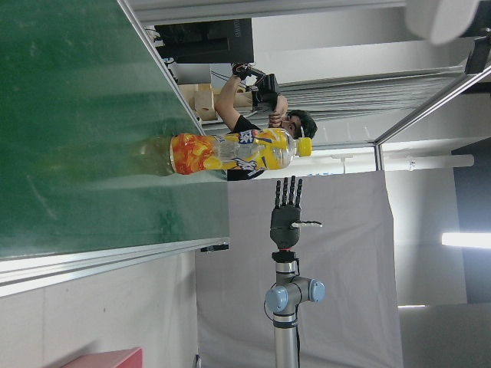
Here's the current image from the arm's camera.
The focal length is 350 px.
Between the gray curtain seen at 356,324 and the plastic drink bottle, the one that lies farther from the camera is the gray curtain.
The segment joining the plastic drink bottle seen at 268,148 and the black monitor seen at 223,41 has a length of seven hundred seven millimetres.
